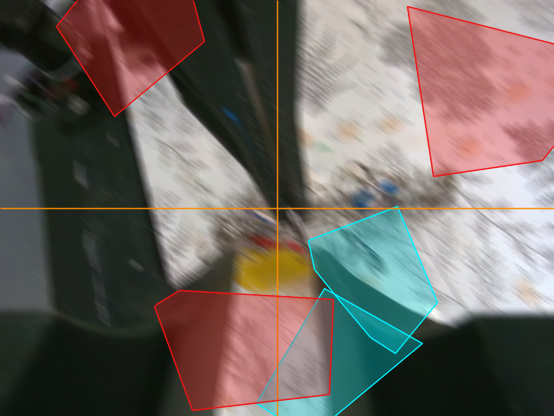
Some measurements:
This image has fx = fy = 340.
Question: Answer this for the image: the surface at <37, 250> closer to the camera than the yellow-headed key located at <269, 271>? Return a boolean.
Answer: False

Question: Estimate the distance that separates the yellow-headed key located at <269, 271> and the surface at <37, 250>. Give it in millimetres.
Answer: 294 millimeters

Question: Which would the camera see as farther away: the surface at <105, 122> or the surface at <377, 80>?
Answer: The surface at <105, 122> sits farther back.

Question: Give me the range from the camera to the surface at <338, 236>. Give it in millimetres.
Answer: I'd say 266 millimeters.

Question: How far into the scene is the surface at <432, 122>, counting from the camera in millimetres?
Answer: Estimated at 274 millimeters.

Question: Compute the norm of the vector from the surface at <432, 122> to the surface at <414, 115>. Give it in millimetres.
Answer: ~15 millimeters

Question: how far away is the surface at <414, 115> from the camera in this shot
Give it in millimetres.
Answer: Depth: 279 millimeters.

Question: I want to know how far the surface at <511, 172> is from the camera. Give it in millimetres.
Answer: Close to 245 millimeters.

